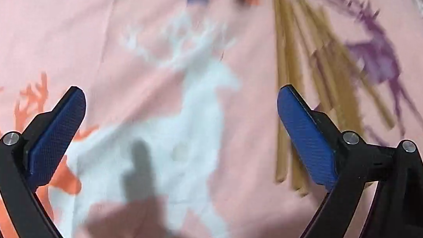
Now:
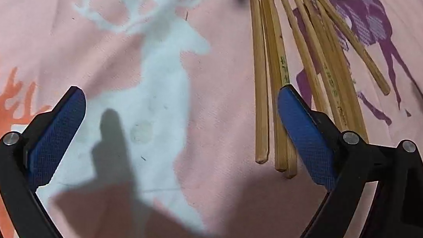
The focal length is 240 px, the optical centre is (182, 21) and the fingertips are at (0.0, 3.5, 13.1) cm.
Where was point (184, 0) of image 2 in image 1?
[220, 42]
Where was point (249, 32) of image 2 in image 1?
[274, 71]
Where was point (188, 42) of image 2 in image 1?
[222, 79]
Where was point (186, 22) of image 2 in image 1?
[221, 61]
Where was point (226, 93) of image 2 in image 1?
[252, 122]
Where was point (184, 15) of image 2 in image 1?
[219, 55]
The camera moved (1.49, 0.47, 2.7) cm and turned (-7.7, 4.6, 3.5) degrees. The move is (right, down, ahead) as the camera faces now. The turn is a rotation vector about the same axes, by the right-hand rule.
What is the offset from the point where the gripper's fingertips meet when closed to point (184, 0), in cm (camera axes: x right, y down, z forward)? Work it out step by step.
Same point in image 1: (220, 42)
Lens distortion: small
Corrected for the turn = (220, 42) rotated by (7.7, -4.6, -3.5) degrees = (201, 8)
Disparity in x = 201 - 184 = 17 px
Pixels from centre = 201 - 182 = 19 px
Depth = (focal length · move right - pixels from centre · move ahead) / disparity = (240 · 1.49 - 19 · 2.7) / 17 = (357.6 - 51.3) / 17 = 306.3 / 17 = 18.0 cm
Right of the camera = (x - centre x) · depth / focal length = (184 - 182) · 18.0 / 240 = 0.1 cm
Down from the camera = (y - centre y) · depth / focal length = (0 - 21) · 18.0 / 240 = -1.6 cm
From the fingertips = (right, down, depth) - fingertips = (0.1, -1.6, 18.0) - (0.0, 3.5, 13.1) = (0.1, -5.1, 4.9) cm
Between the fingers? no
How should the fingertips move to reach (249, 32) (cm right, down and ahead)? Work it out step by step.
Same point in image 1: (274, 71)
Lens distortion: small
Corrected for the turn = (274, 71) rotated by (7.7, -4.6, -3.5) degrees = (253, 32)
Disparity in x = 253 - 249 = 4 px, too small to triangulate
Estimated depth ≈ 16.9 cm
Right of the camera ≈ 4.9 cm
Down from the camera ≈ 0.8 cm
From the fingertips = (right, down, depth) - fingertips = (4.9, 0.8, 16.9) - (0.0, 3.5, 13.1) = (4.9, -2.7, 3.8) cm
Between the fingers? no
